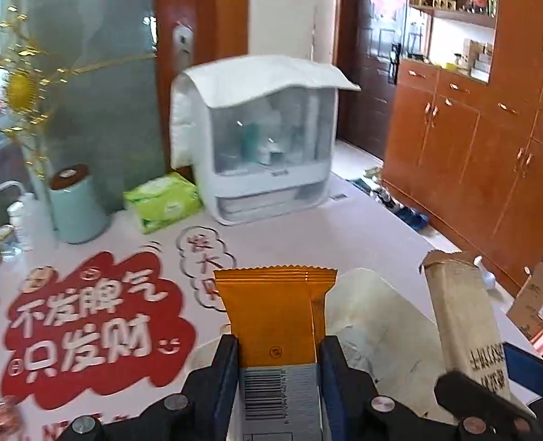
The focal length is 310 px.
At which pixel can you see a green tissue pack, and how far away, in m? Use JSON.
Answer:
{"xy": [162, 200], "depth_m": 0.566}

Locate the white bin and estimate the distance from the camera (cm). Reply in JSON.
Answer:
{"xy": [377, 298], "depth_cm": 36.3}

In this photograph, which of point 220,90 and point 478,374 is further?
point 220,90

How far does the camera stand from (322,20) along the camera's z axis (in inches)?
107.49

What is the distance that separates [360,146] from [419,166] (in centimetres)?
128.8

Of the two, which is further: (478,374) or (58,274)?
(58,274)

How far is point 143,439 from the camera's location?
57 millimetres

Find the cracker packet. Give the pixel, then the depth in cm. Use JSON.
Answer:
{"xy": [468, 324], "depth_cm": 12.1}

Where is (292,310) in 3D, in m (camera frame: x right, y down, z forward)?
(0.008, 0.036, 0.121)

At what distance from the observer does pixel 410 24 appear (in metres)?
2.142

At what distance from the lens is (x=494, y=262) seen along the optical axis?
4.972ft

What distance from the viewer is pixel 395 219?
63.7 centimetres

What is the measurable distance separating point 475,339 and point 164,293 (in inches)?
16.63

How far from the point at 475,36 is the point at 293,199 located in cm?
200.6

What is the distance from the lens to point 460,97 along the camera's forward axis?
151.4 centimetres

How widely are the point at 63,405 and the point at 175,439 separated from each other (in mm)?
358

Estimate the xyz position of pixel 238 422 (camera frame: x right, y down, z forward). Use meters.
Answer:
(-0.012, 0.072, 0.095)

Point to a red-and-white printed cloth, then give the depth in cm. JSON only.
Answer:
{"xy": [83, 329], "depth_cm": 37.4}

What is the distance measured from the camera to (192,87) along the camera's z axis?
1.558ft

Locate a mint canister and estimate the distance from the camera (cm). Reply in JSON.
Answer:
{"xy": [75, 207], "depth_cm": 50.6}

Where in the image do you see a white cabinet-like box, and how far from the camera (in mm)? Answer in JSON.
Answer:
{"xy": [261, 141], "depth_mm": 539}

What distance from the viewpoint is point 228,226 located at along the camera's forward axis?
0.594 metres

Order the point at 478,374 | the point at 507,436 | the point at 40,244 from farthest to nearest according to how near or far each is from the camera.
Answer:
the point at 40,244 → the point at 478,374 → the point at 507,436
